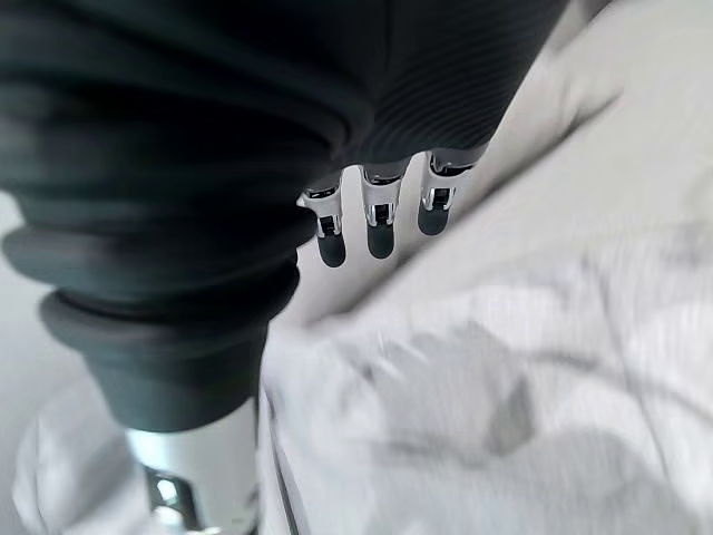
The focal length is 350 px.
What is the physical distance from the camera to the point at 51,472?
325mm

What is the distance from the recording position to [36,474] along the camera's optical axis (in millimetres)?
318

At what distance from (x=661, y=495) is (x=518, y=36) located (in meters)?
0.215

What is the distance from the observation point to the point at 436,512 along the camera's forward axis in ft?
0.686

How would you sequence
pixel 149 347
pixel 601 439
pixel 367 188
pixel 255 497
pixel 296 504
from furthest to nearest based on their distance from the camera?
pixel 296 504
pixel 601 439
pixel 367 188
pixel 255 497
pixel 149 347

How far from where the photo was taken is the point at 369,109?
0.225ft

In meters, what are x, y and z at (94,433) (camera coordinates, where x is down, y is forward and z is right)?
(0.154, 0.365, -0.254)

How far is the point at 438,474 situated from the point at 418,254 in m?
0.202

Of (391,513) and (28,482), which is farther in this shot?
(28,482)

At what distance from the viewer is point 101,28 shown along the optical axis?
3.8 centimetres

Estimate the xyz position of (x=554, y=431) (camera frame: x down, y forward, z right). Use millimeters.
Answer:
(85, 203, 123)

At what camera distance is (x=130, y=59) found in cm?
4.1

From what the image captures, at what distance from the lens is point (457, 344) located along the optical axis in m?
0.267

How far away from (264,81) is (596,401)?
0.237 metres

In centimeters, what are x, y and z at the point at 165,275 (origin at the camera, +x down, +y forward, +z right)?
(-0.1, 5.3, -2.6)

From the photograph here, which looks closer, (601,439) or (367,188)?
(367,188)

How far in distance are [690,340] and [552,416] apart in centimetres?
7.8

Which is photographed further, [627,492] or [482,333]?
[482,333]

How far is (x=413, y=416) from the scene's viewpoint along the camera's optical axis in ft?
0.824

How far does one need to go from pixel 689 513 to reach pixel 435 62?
0.732 ft

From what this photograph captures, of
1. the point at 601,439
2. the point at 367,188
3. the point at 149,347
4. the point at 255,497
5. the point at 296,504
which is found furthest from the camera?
the point at 296,504

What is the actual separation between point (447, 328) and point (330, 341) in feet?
0.384

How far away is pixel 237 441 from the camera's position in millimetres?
77
